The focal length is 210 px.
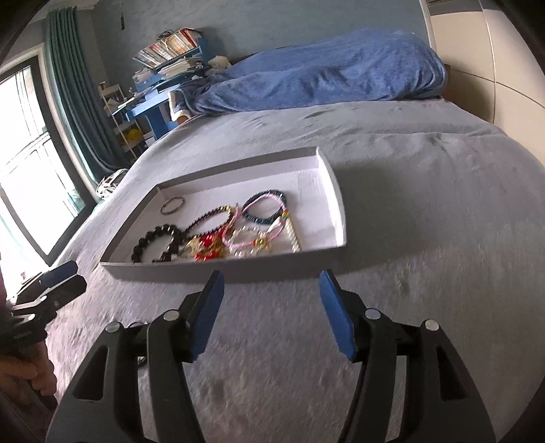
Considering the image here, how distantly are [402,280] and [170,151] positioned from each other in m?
0.734

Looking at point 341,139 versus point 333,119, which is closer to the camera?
point 341,139

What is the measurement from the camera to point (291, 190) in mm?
271

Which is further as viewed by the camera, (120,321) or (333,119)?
(333,119)

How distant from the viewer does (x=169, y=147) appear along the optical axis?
661mm

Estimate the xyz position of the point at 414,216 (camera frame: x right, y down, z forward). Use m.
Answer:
(0.155, -0.008, 0.187)

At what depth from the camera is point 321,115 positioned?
0.549 meters

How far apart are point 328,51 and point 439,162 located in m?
0.914

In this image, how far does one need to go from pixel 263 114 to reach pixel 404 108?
1.746 feet

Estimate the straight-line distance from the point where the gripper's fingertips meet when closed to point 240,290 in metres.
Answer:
0.060

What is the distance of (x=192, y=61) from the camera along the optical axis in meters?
0.988

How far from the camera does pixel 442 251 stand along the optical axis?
0.477ft

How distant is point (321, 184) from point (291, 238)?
10.1 cm

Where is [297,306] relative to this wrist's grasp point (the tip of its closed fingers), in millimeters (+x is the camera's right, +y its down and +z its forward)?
(20, 28, 25)

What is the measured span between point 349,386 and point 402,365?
38 millimetres

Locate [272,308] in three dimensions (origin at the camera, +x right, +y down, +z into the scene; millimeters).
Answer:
(2, 68, 158)

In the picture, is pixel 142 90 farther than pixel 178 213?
Yes

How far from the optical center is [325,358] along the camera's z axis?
0.117 m

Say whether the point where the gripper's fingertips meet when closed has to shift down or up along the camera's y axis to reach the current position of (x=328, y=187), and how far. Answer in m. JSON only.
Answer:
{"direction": "up", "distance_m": 0.078}

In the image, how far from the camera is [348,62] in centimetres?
70.1

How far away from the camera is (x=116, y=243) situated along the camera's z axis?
0.791 ft

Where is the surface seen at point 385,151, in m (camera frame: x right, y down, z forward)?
(0.201, -0.127, 0.310)

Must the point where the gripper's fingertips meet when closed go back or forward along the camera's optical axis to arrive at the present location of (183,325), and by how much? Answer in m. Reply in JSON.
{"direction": "back", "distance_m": 0.058}

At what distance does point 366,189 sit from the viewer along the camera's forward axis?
242mm

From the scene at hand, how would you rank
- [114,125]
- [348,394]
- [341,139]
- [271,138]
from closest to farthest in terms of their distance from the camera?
[348,394], [341,139], [271,138], [114,125]

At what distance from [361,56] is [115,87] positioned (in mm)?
2280

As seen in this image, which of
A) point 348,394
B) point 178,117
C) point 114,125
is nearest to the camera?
point 348,394
